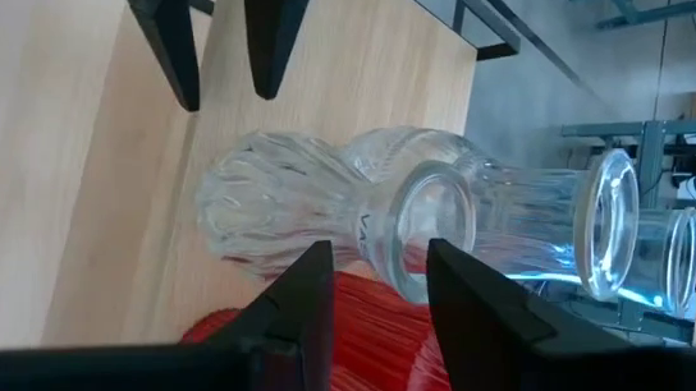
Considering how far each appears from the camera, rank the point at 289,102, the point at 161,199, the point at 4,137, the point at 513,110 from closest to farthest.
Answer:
the point at 289,102
the point at 4,137
the point at 161,199
the point at 513,110

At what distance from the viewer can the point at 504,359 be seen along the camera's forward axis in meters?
0.067

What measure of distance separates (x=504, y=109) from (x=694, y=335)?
5.269ft

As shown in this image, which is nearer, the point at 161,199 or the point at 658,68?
the point at 161,199

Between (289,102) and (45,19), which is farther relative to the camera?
(45,19)

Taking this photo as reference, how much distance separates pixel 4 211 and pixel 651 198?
2.991 meters

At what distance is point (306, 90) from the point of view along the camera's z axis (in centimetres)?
21.2

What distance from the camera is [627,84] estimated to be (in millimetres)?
3558

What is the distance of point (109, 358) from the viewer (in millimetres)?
35

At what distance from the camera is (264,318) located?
0.065m

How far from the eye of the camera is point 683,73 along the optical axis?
431.7 centimetres

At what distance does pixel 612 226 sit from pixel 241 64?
160 millimetres

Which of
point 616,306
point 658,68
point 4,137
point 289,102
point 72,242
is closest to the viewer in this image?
point 289,102

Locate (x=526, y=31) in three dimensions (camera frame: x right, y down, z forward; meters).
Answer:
(1.028, -0.948, 2.414)

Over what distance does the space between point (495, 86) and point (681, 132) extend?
4.184ft

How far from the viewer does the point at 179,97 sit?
0.468 ft

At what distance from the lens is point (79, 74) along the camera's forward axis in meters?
0.265

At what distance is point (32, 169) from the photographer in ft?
0.826

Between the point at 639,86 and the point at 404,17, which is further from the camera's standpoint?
the point at 639,86

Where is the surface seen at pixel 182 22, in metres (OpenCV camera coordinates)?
(-0.052, -0.054, 0.127)

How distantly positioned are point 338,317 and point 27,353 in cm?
15.5

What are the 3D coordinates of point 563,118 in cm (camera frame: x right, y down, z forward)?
(143.6, -51.7, 280.5)

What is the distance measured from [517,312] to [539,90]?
281.3 centimetres
